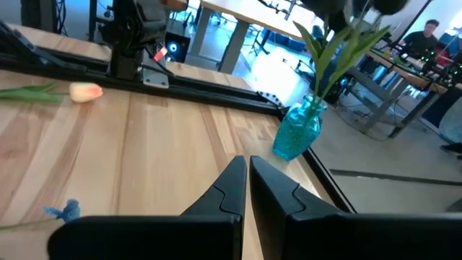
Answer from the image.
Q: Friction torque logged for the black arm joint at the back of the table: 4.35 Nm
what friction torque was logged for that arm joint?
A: 4.35 Nm
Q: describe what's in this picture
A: A black two-finger gripper hovers over a wooden table with loose flowers and a teal glass vase holding green stems, with a workshop and a person in the background.
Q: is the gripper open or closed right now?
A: The gripper looks closed, with its two black fingers together.
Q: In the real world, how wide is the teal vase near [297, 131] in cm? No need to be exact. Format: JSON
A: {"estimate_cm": 7}
